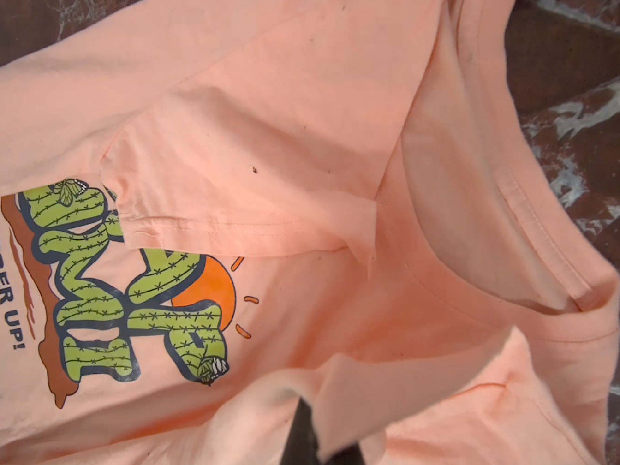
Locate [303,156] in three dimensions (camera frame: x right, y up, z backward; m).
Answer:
(-0.004, 0.045, -0.196)

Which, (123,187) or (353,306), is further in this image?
(123,187)

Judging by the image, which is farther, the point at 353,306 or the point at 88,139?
the point at 88,139

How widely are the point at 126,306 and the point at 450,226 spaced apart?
9.40 inches

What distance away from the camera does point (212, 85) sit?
209 mm

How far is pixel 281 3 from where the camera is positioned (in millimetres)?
190

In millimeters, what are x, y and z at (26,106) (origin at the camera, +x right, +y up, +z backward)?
(-220, 92, -246)

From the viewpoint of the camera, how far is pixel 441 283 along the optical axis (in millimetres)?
187

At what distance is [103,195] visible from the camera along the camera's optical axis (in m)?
0.242

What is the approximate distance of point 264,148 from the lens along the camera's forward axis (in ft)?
0.622

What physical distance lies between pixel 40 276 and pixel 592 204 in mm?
389

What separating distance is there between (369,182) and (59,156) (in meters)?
0.236

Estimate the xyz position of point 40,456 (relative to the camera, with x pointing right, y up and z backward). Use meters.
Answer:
(-0.233, -0.180, -0.283)

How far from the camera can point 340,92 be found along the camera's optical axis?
188mm

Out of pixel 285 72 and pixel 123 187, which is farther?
pixel 123 187

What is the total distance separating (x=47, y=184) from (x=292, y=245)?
0.675ft

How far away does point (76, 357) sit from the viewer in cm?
26.2

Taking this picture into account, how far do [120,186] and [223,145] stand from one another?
9.2 cm

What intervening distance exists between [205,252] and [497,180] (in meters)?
0.188

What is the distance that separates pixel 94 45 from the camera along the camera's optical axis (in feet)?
0.736

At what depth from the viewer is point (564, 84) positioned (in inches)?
6.33
